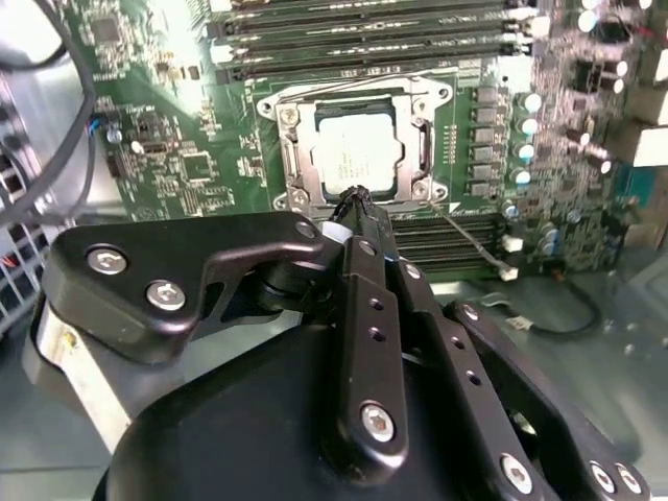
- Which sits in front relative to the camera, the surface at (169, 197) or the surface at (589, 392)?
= surface at (589, 392)
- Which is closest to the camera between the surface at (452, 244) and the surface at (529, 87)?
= surface at (529, 87)
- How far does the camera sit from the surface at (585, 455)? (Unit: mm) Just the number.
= 83
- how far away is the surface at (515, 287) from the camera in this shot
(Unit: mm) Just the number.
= 264
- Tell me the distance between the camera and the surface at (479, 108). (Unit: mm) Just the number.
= 217
